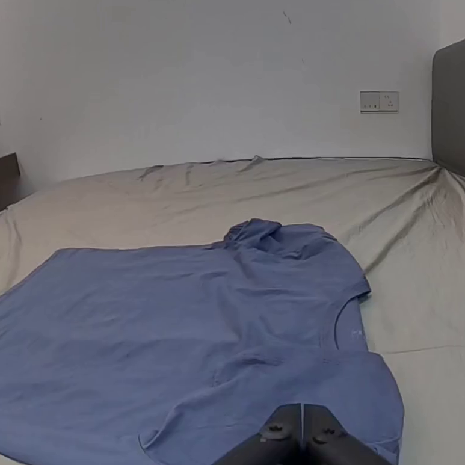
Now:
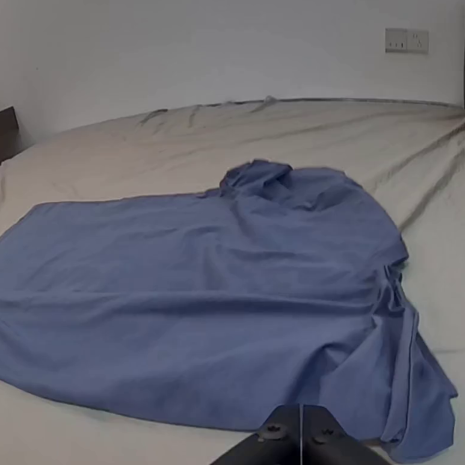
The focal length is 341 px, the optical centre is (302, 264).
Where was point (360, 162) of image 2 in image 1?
[336, 218]
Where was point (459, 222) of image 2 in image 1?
[413, 264]
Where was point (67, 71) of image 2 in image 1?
[69, 123]
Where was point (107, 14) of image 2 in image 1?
[108, 72]
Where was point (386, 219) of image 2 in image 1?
[355, 264]
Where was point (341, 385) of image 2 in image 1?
[323, 372]
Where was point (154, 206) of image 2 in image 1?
[170, 255]
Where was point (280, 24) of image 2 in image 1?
[266, 88]
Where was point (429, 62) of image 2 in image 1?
[400, 120]
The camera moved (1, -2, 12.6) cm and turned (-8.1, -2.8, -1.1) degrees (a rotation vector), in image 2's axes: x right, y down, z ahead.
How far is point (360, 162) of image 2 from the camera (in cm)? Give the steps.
Match in image 1: (336, 218)
Lens distortion: small
Corrected for the turn = (336, 218) rotated by (8.1, 2.8, 1.1) degrees = (356, 168)
Disparity in y = 168 - 162 = 6 px, too small to triangulate
Depth by eye ~ 60.4 cm
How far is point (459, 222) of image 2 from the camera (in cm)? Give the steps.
Match in image 1: (413, 264)
Lens distortion: too large to triangulate
Depth by eye ~ 40.6 cm
